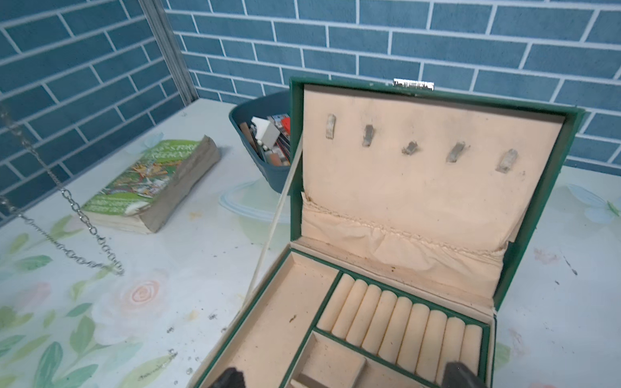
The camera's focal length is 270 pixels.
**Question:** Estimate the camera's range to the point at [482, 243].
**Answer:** It's 9.5 in away.

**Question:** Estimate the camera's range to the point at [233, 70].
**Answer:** It's 28.9 in away.

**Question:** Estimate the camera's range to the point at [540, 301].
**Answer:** It's 11.4 in away.

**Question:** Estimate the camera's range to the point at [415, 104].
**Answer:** It's 9.4 in away.

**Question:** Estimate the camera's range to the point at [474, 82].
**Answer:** It's 18.6 in away.

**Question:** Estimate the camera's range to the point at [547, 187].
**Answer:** It's 7.9 in away.

